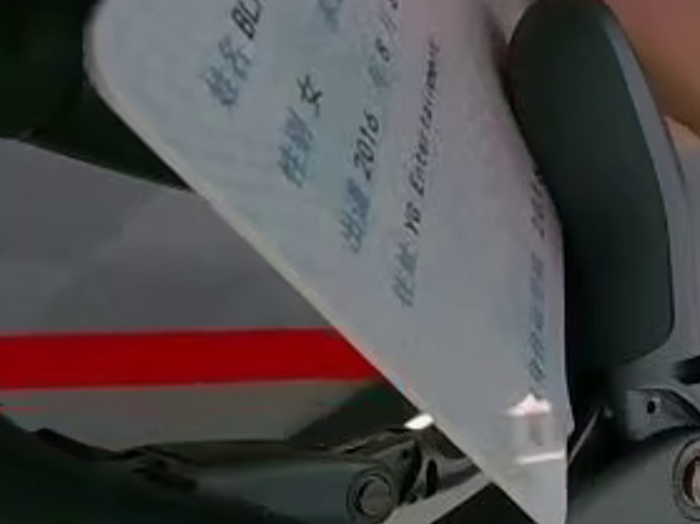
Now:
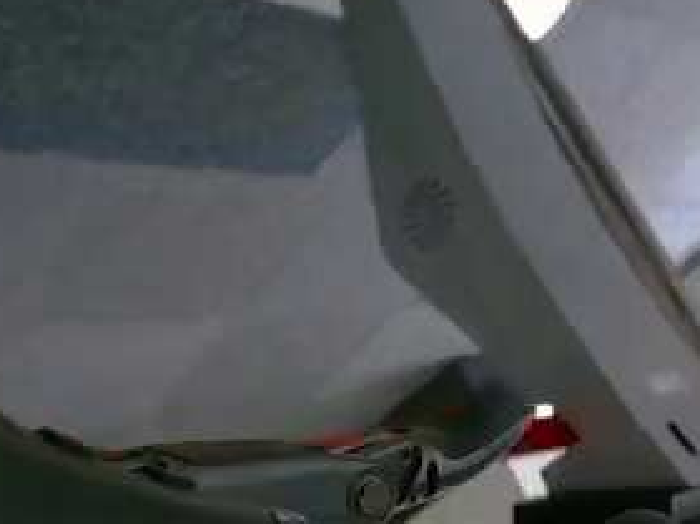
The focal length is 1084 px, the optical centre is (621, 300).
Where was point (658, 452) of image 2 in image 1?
out of view
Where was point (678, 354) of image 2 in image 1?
out of view
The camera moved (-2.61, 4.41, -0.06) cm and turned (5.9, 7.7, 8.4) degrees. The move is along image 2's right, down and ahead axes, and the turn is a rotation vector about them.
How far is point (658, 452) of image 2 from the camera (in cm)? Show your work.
In image 1: out of view, so can't triangulate
Depth by eye ≈ 121.1 cm
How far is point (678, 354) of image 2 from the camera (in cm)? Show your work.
In image 1: out of view, so can't triangulate
Depth by eye ≈ 140.3 cm
